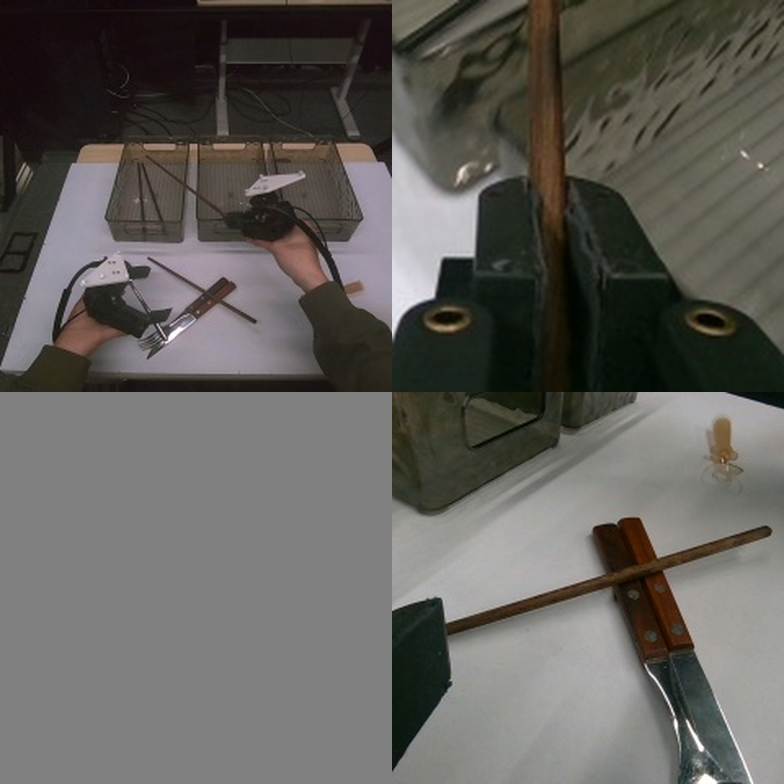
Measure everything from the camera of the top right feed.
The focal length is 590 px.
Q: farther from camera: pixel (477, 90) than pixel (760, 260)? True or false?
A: false
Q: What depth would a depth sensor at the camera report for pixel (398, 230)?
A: about 22.8 centimeters
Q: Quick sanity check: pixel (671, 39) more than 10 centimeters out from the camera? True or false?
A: true
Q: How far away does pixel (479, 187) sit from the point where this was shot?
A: about 24.3 centimeters
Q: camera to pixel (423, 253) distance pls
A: about 22.4 centimeters
